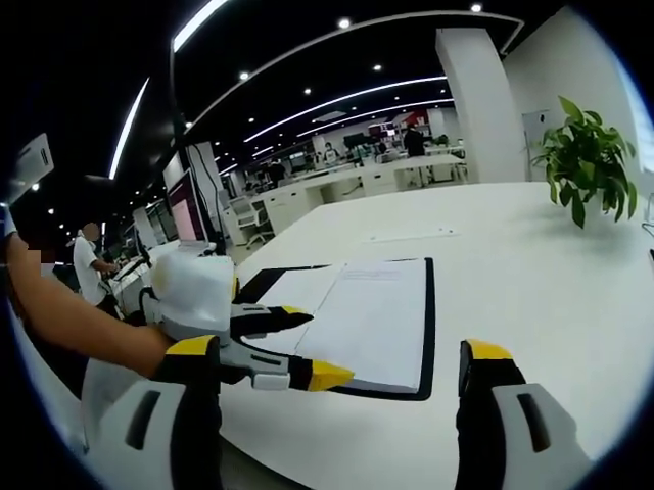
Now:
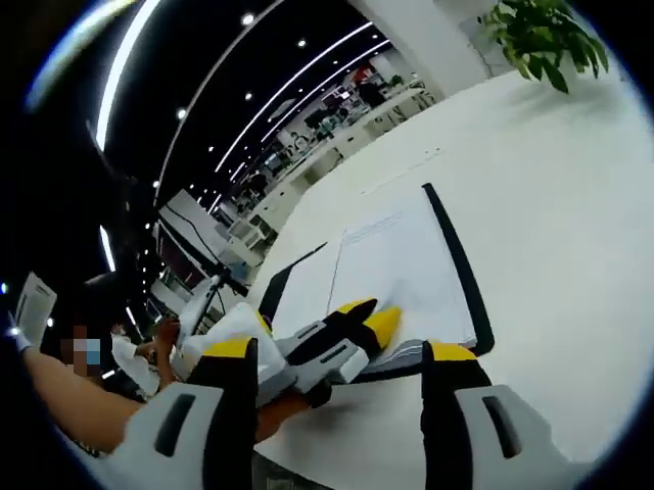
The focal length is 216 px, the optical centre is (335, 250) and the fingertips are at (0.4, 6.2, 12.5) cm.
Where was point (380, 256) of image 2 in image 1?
[368, 302]
